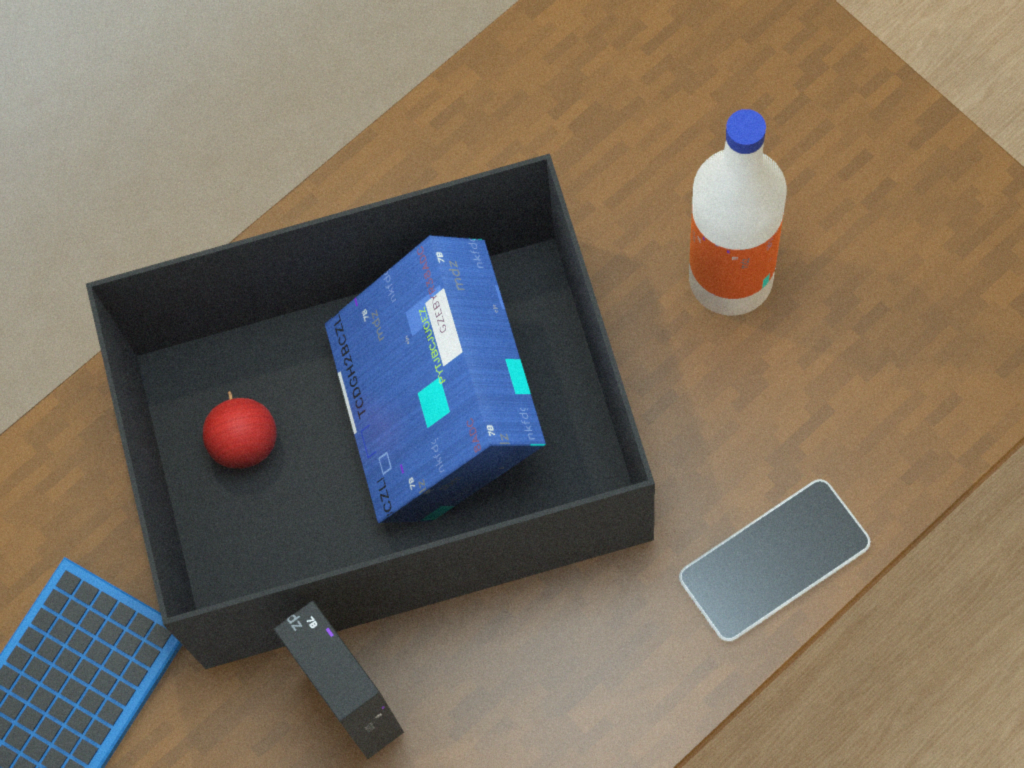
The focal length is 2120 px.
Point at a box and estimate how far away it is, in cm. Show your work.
Pixel: (339, 679)
Endpoints: (320, 694), (360, 665)
Size in the image = √((360 - 320)² + (694 - 665)²) = 49 px
True size ≈ 3.7 cm
Depth = focal length × true size / size in the image = 2120 × 3.7 / 49 = 160.1 cm
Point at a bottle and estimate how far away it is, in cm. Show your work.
Pixel: (736, 220)
Endpoints: (692, 209), (782, 214)
Size in the image = √((782 - 692)² + (214 - 209)²) = 90 px
True size ≈ 7.4 cm
Depth = focal length × true size / size in the image = 2120 × 7.4 / 90 = 174.3 cm
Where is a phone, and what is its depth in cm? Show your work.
Pixel: (774, 560)
Endpoints: (699, 610), (848, 509)
Size in the image = √((848 - 699)² + (610 - 509)²) = 180 px
True size ≈ 15.6 cm
Depth = focal length × true size / size in the image = 2120 × 15.6 / 180 = 183.7 cm
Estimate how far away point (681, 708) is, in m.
1.780
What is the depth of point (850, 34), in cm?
198.0
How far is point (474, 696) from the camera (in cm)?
179.4
